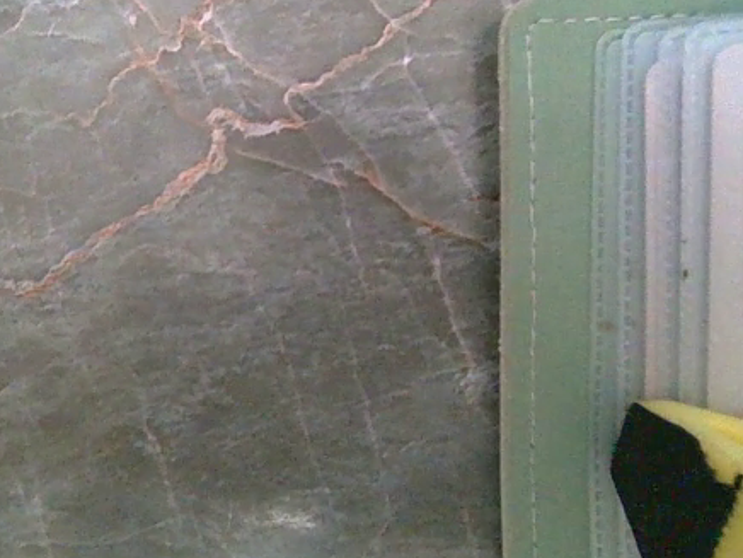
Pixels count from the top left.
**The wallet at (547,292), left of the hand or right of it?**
Right.

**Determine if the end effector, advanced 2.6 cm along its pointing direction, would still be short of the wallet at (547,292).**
Nope.

